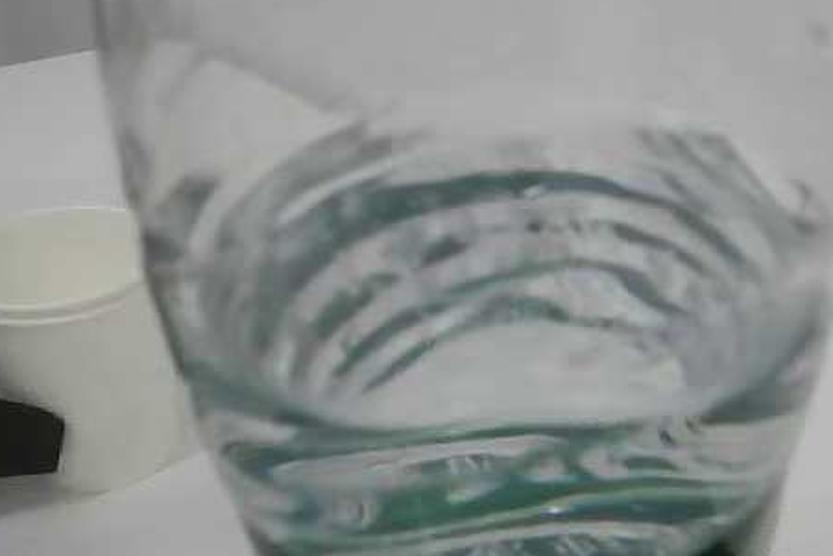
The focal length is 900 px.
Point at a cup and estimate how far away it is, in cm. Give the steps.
Position in the image: (60, 333)
Opposite edges: (24, 215), (107, 490)
Span in pixels = sqrt((107 - 24)**2 + (490 - 215)**2) = 287 px
Physical span ~ 10.6 cm
Distance = focal length * physical span / span in pixels = 900 * 10.6 / 287 = 33.2 cm
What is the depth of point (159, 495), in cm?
34.6
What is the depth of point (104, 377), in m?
0.329
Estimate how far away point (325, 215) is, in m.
0.282
